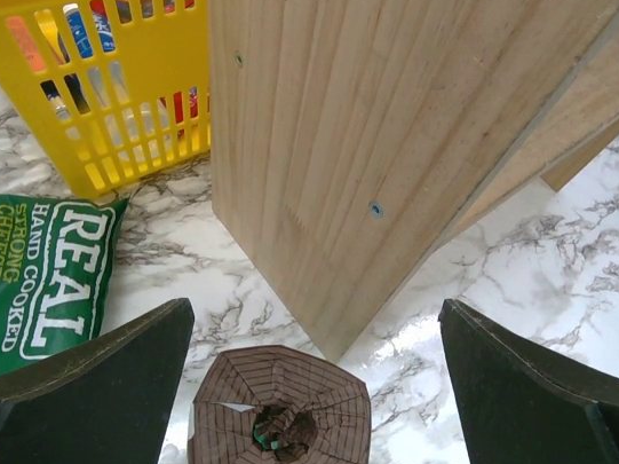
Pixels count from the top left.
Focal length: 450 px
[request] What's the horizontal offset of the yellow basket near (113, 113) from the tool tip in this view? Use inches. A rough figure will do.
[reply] 7 inches left, more or less.
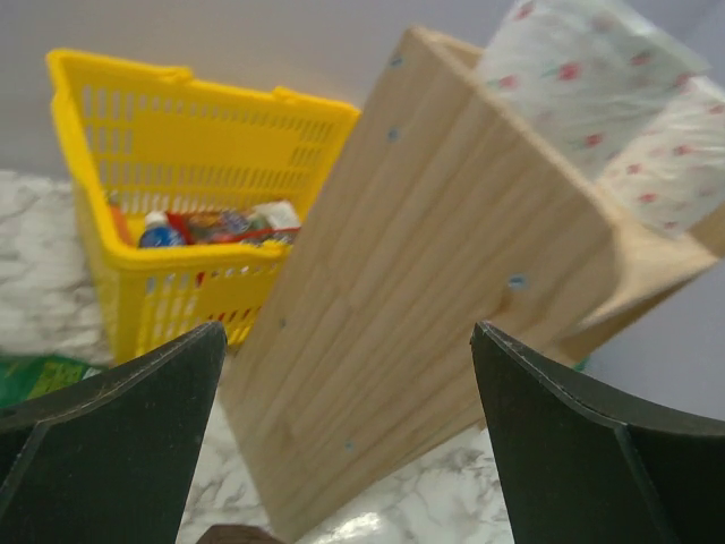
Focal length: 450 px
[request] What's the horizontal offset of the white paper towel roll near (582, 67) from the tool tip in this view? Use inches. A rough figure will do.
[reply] 5 inches right, more or less.
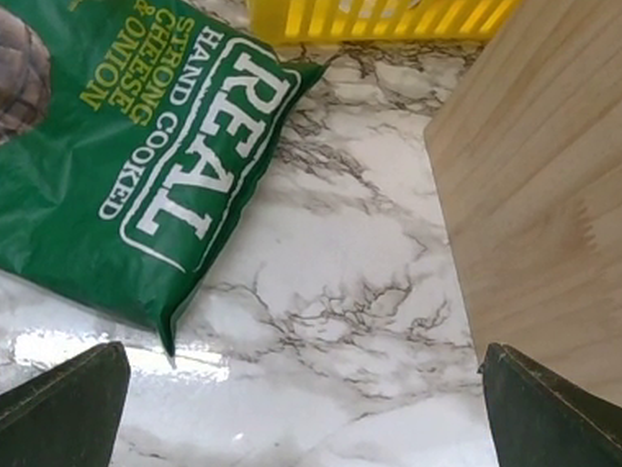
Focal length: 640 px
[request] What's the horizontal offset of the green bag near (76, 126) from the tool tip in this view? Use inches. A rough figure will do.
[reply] 5 inches left, more or less.
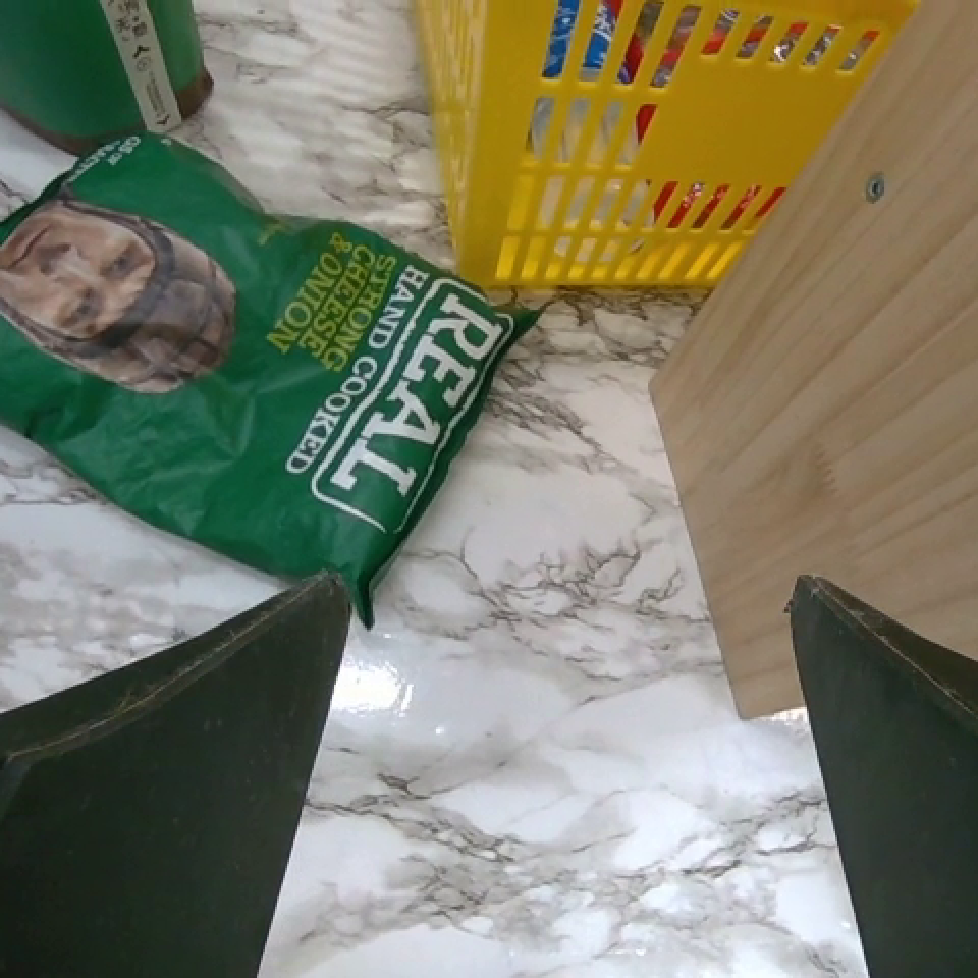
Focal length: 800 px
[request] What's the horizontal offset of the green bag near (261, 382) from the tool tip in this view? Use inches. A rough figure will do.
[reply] 6 inches left, more or less.
